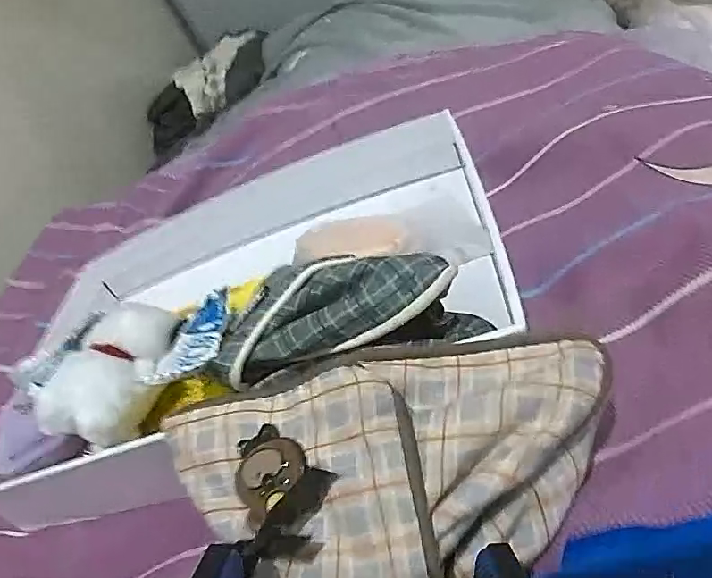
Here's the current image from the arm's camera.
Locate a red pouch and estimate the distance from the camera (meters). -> This photo doesn't show any red pouch.
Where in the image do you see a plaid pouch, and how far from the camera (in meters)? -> (414, 440), 0.12m
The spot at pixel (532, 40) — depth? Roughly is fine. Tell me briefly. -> Maybe 0.37m.
